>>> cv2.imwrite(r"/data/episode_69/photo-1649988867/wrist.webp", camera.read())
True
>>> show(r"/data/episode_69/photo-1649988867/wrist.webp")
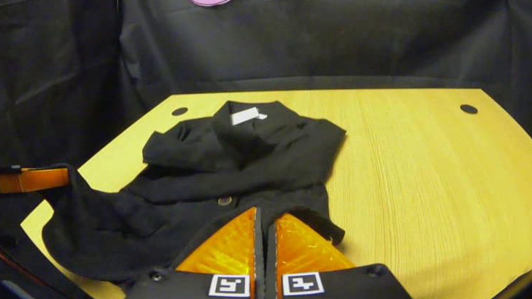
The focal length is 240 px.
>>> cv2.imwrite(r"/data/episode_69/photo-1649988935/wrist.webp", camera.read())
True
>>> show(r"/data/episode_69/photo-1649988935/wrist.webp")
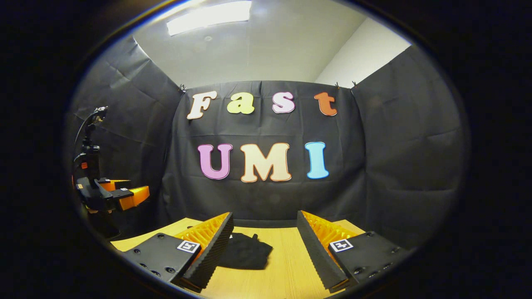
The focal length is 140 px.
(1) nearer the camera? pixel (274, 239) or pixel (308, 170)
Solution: pixel (274, 239)
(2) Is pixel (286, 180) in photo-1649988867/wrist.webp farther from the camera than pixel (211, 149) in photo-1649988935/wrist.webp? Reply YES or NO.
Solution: NO
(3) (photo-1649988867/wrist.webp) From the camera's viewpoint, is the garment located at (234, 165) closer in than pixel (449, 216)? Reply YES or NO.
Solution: NO
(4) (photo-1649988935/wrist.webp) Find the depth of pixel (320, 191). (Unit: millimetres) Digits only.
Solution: 899
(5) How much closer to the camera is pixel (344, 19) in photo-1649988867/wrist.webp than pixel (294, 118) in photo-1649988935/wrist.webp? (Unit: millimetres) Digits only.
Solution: 348
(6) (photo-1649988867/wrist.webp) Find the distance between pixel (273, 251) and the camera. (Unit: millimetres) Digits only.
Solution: 101
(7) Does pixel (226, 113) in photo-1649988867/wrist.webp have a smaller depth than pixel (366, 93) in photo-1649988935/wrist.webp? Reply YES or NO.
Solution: YES
